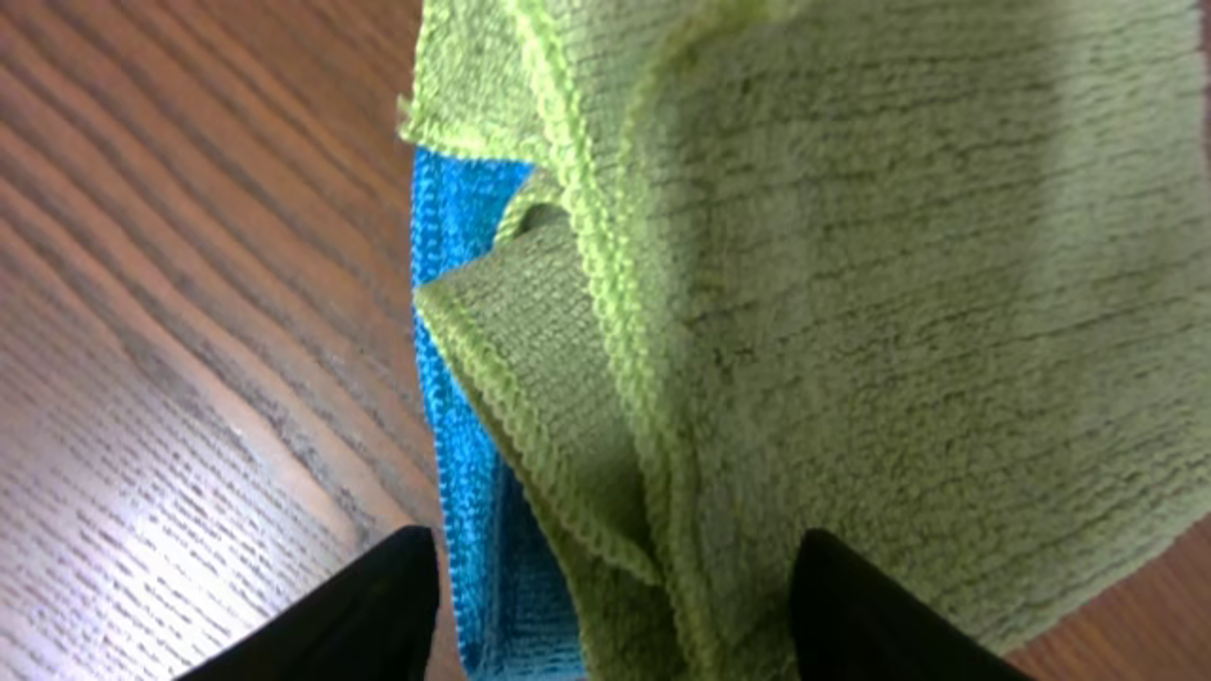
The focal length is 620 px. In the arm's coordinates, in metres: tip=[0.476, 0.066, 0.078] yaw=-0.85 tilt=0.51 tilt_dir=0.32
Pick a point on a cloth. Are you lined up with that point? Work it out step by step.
Cloth: pixel (515, 615)
Spot straight below the gripper: (603, 558)
Error right in the image ≈ -0.012 m
Error up in the image ≈ -0.016 m
Image right, in the arm's axes = (cos(yaw), sin(yaw)) = (cos(-0.85), sin(-0.85)) = (0.660, -0.751)
Image up, in the arm's axes = (-sin(yaw), cos(yaw)) = (0.751, 0.660)
Move = error right × image right + error up × image up = -0.012 × (0.660, -0.751) + (-0.016) × (0.751, 0.660) = (-0.020, -0.002) m
Target = tip + move = (0.476, 0.066) + (-0.020, -0.002) = (0.456, 0.064) m
Distance to move = √((-0.020)² + (-0.002)²) = 0.02010 m
Lined up (within 0.02 m)? 0.02010 ≥ 0.02, so no
